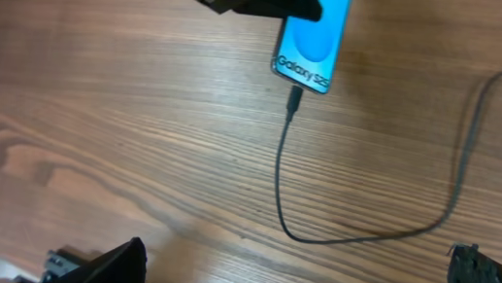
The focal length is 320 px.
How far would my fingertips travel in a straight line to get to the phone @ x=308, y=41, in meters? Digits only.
0.243
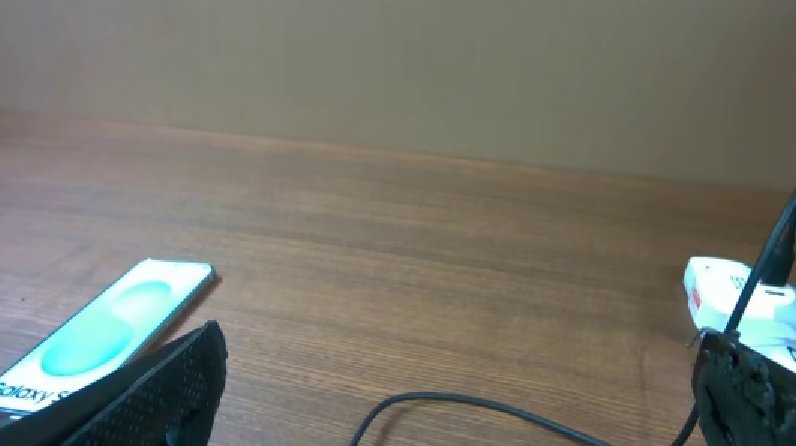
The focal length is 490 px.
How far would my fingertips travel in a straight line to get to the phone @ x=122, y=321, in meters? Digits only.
0.352
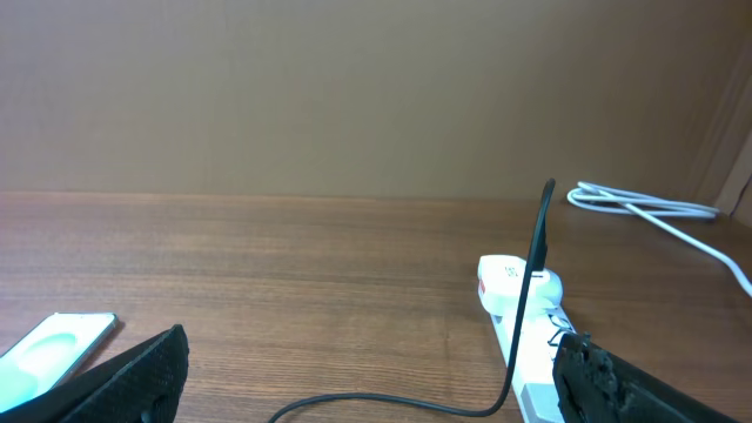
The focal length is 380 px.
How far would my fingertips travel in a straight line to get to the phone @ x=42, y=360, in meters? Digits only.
0.360
